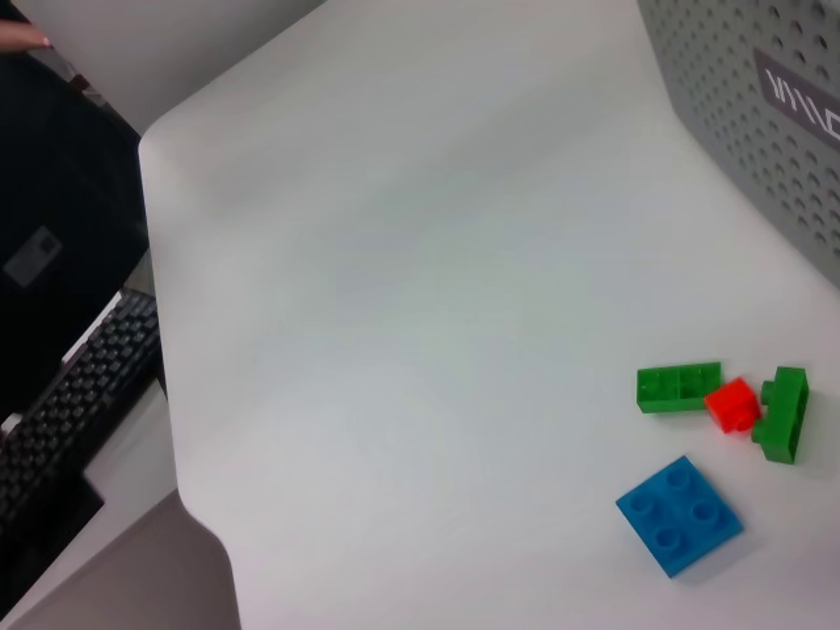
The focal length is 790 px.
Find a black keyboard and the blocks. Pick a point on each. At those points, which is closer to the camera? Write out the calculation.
Black keyboard: at (67, 406), depth ≈ 80.2 cm
Blocks: at (680, 516), depth ≈ 27.9 cm
Depths: 27.9 < 80.2
Answer: blocks
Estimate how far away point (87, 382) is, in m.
0.811
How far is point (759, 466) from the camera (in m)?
0.286
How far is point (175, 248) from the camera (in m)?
0.548
